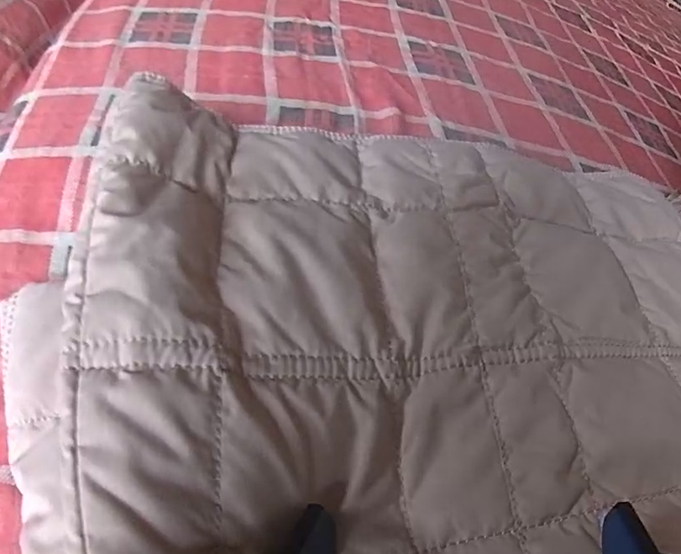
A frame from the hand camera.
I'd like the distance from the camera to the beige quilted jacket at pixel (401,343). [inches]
approx. 5.4 inches
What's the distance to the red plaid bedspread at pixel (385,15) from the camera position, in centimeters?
approx. 35.5 centimeters
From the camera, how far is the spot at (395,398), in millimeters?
approx. 126 millimeters
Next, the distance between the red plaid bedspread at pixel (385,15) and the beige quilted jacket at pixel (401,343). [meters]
approx. 0.307 meters
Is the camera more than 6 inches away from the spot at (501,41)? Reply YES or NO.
YES
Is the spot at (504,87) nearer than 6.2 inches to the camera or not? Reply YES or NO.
NO
